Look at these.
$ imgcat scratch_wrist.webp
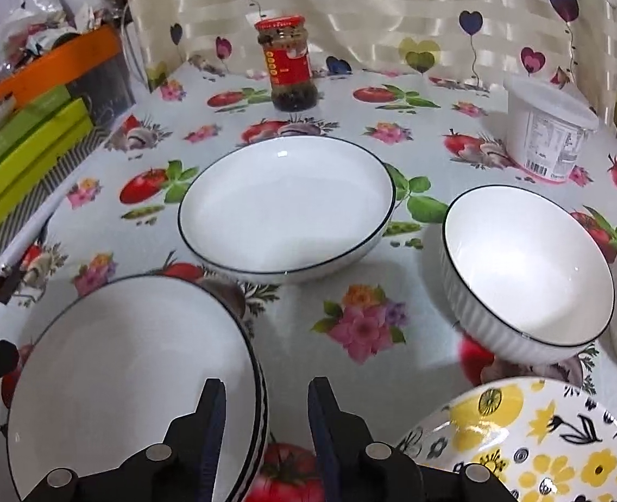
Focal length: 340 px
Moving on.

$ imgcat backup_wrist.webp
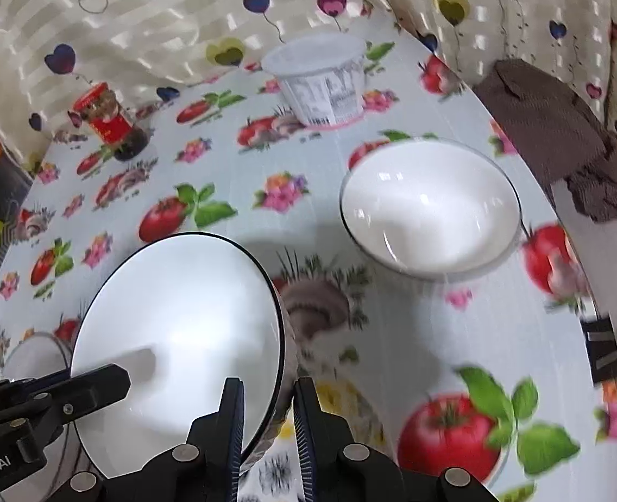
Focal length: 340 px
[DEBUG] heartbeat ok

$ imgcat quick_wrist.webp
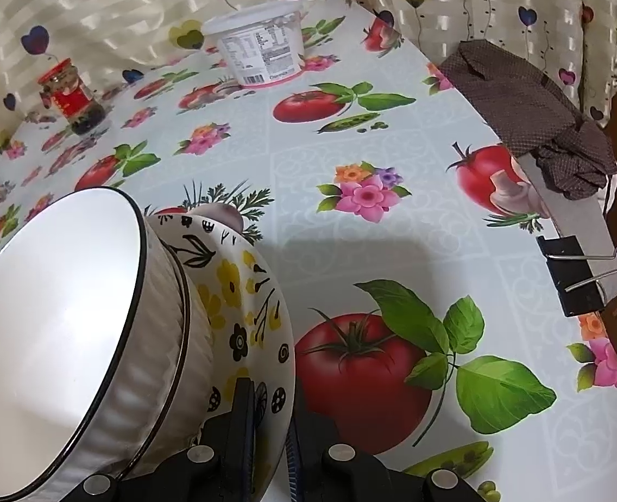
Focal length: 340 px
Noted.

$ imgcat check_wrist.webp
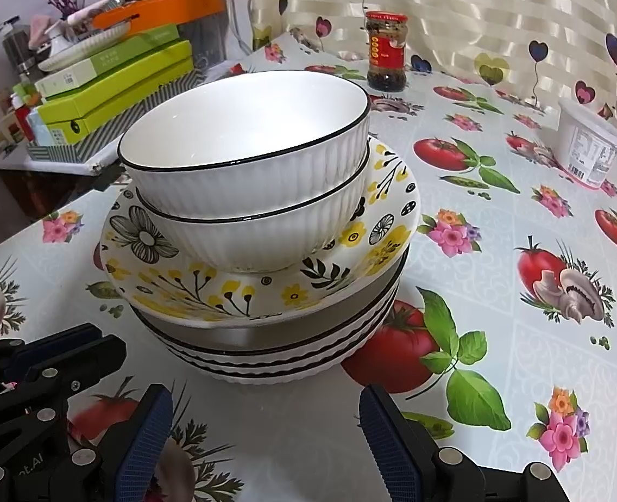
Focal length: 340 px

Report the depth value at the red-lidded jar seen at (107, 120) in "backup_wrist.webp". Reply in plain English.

From where the picture was taken, the red-lidded jar seen at (107, 120) in "backup_wrist.webp" is about 0.414 m away.

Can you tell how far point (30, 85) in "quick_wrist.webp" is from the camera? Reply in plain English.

Point (30, 85) in "quick_wrist.webp" sits 0.466 m from the camera.

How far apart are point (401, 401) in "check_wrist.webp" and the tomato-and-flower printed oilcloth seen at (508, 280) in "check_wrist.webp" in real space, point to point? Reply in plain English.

distance from point (401, 401) in "check_wrist.webp" to the tomato-and-flower printed oilcloth seen at (508, 280) in "check_wrist.webp" is roughly 0.136 m

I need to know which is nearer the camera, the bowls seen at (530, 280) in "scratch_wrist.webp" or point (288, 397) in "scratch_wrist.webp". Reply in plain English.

Of the bowls seen at (530, 280) in "scratch_wrist.webp" and point (288, 397) in "scratch_wrist.webp", nearest the camera position is point (288, 397) in "scratch_wrist.webp".

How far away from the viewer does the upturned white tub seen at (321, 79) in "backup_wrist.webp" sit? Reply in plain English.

The camera's distance to the upturned white tub seen at (321, 79) in "backup_wrist.webp" comes out to 0.309 m.

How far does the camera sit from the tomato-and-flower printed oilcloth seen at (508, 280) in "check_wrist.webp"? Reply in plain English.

Along the camera's viewing axis, the tomato-and-flower printed oilcloth seen at (508, 280) in "check_wrist.webp" is 0.232 m out.

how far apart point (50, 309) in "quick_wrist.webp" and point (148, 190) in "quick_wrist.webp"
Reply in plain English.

The straight-line distance between point (50, 309) in "quick_wrist.webp" and point (148, 190) in "quick_wrist.webp" is 0.168 m.

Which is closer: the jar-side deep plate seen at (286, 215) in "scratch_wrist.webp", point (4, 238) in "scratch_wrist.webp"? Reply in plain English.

In the depth comparison of the jar-side deep plate seen at (286, 215) in "scratch_wrist.webp" and point (4, 238) in "scratch_wrist.webp", the closer one is the jar-side deep plate seen at (286, 215) in "scratch_wrist.webp".

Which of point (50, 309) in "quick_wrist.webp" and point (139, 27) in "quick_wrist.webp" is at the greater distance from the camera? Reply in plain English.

Between point (50, 309) in "quick_wrist.webp" and point (139, 27) in "quick_wrist.webp", the more distant from the lens is point (139, 27) in "quick_wrist.webp".

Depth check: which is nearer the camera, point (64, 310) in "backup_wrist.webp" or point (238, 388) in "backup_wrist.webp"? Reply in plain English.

Measured from the camera, the closer of point (64, 310) in "backup_wrist.webp" and point (238, 388) in "backup_wrist.webp" is point (238, 388) in "backup_wrist.webp".

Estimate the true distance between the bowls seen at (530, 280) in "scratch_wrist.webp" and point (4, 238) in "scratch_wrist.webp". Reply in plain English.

The Euclidean distance from the bowls seen at (530, 280) in "scratch_wrist.webp" to point (4, 238) in "scratch_wrist.webp" measures 0.622 m.

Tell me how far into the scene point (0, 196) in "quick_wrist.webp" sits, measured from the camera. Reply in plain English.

From the lens, point (0, 196) in "quick_wrist.webp" is about 0.425 m away.

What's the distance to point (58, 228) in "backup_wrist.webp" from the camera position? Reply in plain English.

Relative to the camera, point (58, 228) in "backup_wrist.webp" sits at a depth of 0.439 m.

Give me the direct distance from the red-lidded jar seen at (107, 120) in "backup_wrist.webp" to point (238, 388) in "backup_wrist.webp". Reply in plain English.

The red-lidded jar seen at (107, 120) in "backup_wrist.webp" and point (238, 388) in "backup_wrist.webp" are 0.486 m apart.

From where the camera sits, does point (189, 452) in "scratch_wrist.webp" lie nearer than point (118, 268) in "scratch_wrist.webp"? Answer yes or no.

Yes.

